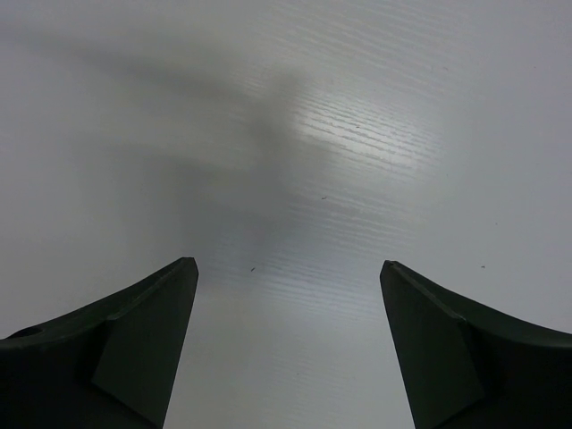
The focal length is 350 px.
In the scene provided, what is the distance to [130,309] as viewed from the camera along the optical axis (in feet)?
0.299

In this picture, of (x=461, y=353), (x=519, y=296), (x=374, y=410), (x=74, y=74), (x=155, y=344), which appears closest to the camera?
(x=461, y=353)

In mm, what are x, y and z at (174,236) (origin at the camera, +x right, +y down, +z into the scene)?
(-76, 11, 227)

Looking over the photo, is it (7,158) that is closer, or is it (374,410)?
(7,158)

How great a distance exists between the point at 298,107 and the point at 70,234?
0.165 metres

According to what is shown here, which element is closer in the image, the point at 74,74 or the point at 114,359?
the point at 114,359

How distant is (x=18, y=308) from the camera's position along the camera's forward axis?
237mm

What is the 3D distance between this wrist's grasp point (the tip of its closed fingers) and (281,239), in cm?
8.3

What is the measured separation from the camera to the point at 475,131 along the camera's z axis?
0.217 m

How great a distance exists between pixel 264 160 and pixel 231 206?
0.036m

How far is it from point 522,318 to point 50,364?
29.2 cm

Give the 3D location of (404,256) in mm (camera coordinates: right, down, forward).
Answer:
(76, 25, 238)

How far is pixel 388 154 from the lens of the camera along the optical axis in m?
0.218

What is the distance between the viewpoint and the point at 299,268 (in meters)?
0.237

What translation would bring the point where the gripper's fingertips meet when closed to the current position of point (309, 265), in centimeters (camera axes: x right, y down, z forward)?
(1.4, 1.0, 8.8)

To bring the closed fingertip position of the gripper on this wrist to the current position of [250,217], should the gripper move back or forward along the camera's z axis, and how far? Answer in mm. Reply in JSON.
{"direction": "forward", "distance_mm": 77}

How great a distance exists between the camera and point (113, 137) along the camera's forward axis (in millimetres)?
208

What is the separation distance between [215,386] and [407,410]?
15.1 centimetres

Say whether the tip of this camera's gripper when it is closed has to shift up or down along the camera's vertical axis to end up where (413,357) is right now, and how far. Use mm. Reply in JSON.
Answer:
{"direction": "down", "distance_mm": 23}

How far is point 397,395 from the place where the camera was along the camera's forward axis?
0.271 m

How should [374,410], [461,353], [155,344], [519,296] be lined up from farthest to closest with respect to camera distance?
[374,410], [519,296], [155,344], [461,353]

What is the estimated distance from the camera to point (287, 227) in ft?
0.751

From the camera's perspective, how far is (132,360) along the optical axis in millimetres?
92

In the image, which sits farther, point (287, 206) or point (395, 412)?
point (395, 412)

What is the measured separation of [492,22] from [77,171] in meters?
0.261

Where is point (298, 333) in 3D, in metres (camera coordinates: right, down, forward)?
(0.005, 0.082, 0.252)

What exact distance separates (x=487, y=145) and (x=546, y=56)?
0.192 ft
